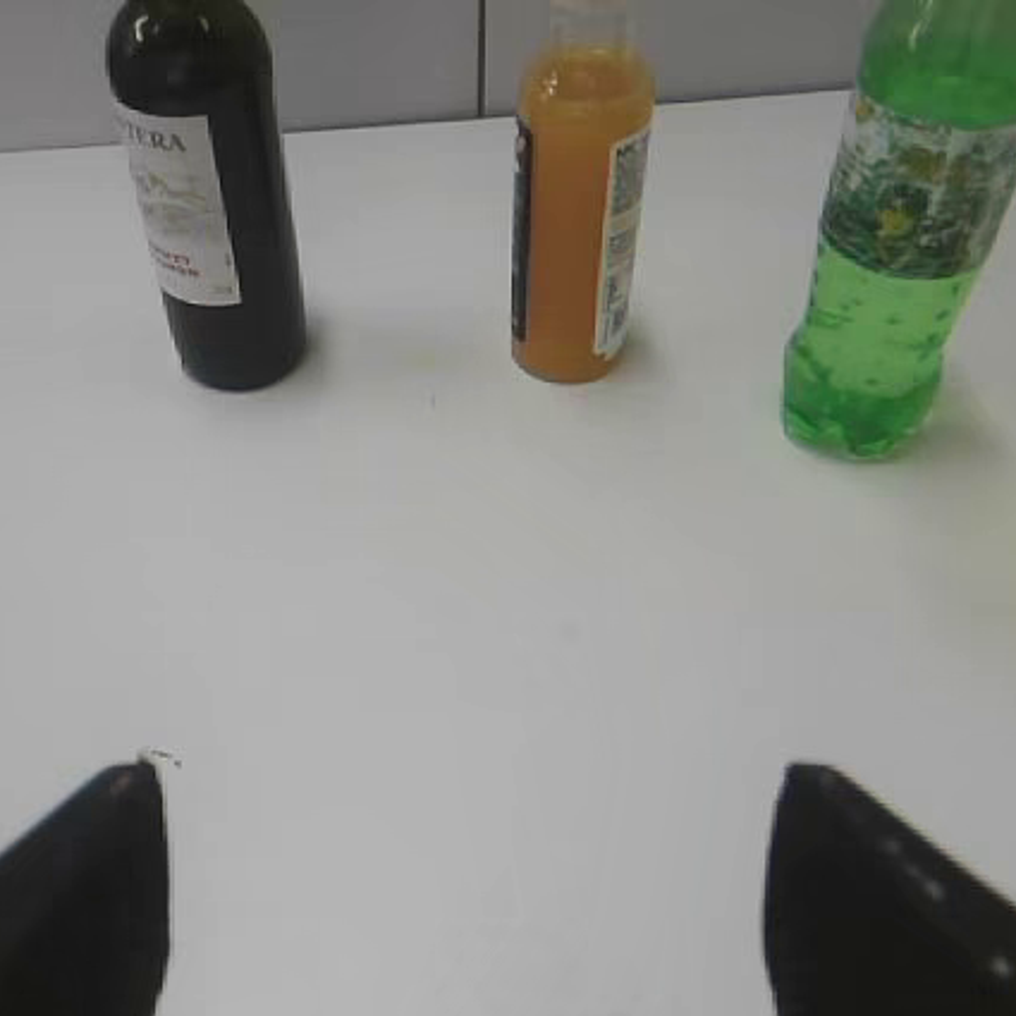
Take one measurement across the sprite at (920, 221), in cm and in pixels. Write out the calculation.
True size ≈ 5.6 cm
Endpoints: (826, 197), (995, 240)
Size in the image = sqrt((995 - 826)^2 + (240 - 197)^2) = 174 px
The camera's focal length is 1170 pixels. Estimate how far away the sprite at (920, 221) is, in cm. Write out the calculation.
Distance from the camera = focal length * true size / size in the image = 1170 * 5.6 / 174 = 37.7 cm
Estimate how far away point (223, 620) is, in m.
0.429
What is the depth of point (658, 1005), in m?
0.330
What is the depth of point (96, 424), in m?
0.500
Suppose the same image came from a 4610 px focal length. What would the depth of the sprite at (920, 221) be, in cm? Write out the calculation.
Distance from the camera = focal length * true size / size in the image = 4610 * 5.6 / 174 = 148.4 cm
